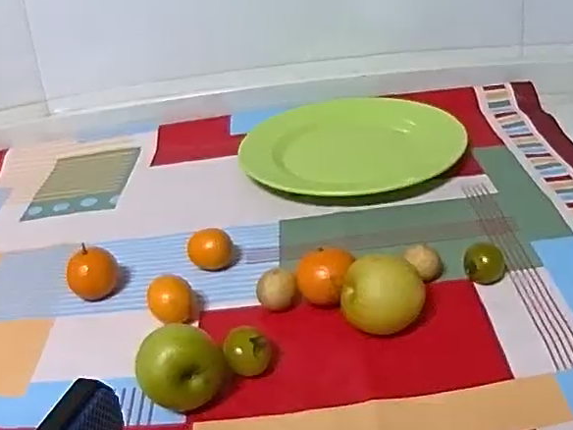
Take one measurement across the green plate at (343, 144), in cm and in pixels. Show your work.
Real size ≈ 22.1 cm
Edge pixels: (240, 147), (465, 147)
Size in the image = 465 - 240 = 225 px
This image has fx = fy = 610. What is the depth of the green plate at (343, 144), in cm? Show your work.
Distance from the camera = focal length * real size / size in the image = 610 * 22.1 / 225 = 59.9 cm
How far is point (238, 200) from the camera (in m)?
0.535
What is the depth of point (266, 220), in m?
0.501
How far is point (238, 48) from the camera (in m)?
0.672
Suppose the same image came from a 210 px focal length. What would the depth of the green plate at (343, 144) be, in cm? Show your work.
Distance from the camera = focal length * real size / size in the image = 210 * 22.1 / 225 = 20.6 cm
